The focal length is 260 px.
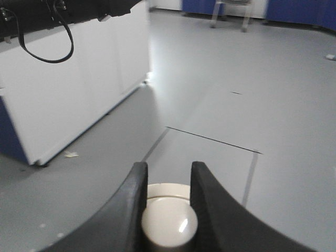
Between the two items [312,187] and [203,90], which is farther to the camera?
[203,90]

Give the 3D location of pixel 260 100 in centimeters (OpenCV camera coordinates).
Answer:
(73.5, -14.6, 210.7)

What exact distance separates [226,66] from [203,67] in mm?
242

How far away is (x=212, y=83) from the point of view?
2352mm

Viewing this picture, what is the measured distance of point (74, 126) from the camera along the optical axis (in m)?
1.586

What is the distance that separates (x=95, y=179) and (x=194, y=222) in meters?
1.431

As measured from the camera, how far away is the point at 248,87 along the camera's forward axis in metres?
2.308

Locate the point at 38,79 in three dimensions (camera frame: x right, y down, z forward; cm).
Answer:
(-51.5, -15.5, 105.1)

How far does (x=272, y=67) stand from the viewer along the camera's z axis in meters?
2.703

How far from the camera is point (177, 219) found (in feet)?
0.252

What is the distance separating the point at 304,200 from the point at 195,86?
50.90 inches

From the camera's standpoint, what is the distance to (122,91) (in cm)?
198.0

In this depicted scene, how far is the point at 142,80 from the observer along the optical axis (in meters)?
2.224

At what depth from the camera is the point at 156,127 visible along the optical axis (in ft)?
5.891

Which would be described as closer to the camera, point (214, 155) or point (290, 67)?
point (214, 155)

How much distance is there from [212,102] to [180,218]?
2.024m

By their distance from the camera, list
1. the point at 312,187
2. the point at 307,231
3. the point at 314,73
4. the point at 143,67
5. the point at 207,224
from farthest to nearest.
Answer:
the point at 314,73 > the point at 143,67 > the point at 312,187 > the point at 307,231 > the point at 207,224

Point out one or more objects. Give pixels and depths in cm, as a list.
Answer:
- round knob (169, 223): 7.5 cm
